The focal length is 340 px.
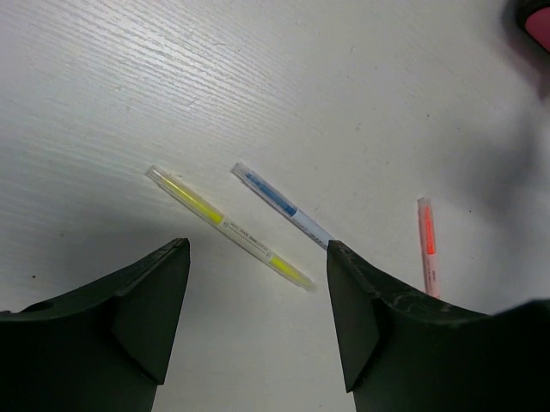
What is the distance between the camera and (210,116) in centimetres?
20.8

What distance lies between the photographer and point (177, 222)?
0.709 ft

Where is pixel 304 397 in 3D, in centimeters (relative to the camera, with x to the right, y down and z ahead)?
(3.2, 16.9, 30.0)

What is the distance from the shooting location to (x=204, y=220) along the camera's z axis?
223mm

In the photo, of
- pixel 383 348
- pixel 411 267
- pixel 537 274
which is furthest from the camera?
pixel 537 274

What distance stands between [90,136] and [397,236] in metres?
0.247

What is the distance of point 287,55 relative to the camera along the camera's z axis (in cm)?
21.7

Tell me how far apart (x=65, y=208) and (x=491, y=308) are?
42.5 centimetres

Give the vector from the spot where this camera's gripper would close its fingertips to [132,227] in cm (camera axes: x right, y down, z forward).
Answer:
(-7.8, -0.5, 5.6)

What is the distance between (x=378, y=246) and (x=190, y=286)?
0.160 meters

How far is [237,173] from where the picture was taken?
0.734ft

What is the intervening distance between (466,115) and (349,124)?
123mm

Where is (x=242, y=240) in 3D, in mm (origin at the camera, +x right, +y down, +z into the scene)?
(-18, 22, 237)

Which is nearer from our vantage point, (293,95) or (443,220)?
(293,95)

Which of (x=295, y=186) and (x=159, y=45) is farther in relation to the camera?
(x=295, y=186)

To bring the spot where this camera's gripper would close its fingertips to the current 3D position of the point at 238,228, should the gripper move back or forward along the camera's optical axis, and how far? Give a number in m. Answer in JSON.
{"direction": "forward", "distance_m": 0.084}

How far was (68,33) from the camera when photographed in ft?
0.558

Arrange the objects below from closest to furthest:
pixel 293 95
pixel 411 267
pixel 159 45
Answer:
pixel 159 45 < pixel 293 95 < pixel 411 267

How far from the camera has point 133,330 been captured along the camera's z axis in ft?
0.298

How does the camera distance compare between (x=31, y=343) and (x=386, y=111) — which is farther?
(x=386, y=111)

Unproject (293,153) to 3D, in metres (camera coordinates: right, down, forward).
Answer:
(0.017, -0.039, 0.236)

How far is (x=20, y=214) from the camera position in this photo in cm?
18.1

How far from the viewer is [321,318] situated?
0.284 m

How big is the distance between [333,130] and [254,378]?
0.206 metres

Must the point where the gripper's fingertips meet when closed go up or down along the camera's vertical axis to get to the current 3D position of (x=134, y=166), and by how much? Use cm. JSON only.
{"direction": "up", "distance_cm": 4.2}

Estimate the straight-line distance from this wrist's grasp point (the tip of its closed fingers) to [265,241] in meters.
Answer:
0.095
